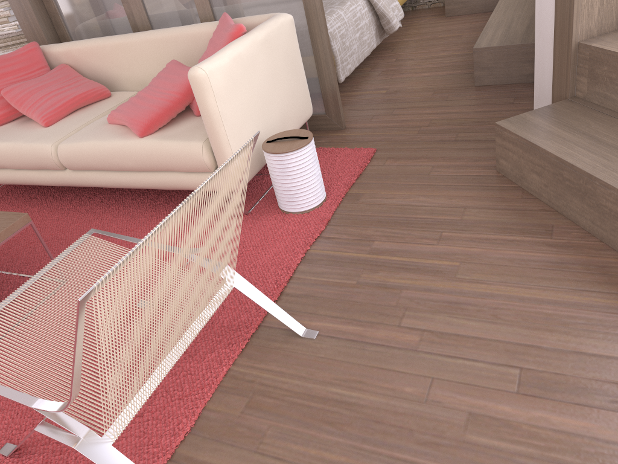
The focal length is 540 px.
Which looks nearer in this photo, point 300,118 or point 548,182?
point 548,182

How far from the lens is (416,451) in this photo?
4.57ft

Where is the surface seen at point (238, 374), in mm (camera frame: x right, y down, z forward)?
(-232, 467, 1752)

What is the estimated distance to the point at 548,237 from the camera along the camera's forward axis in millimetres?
1999

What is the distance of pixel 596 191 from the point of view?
6.09 ft

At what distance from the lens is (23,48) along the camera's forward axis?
3474 mm

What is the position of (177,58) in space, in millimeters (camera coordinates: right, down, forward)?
(-770, -1018, 3141)

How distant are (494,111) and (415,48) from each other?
5.12 ft

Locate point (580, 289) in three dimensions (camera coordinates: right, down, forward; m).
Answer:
(0.89, 0.19, 1.74)

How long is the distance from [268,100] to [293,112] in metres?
0.25

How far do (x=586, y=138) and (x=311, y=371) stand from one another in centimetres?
138

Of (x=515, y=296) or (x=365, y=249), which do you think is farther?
(x=365, y=249)

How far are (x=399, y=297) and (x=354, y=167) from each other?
3.47ft

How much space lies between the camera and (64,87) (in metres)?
3.28

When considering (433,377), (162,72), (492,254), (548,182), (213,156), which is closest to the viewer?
(433,377)

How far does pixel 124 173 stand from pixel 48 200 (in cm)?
87

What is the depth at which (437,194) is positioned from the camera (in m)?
2.42

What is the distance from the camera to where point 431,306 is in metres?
1.83

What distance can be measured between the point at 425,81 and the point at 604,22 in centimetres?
147

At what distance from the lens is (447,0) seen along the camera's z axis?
4.85 meters

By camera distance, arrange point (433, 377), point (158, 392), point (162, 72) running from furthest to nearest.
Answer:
point (162, 72) > point (158, 392) > point (433, 377)

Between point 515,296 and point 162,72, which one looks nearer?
point 515,296

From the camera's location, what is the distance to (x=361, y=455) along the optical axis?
142 cm
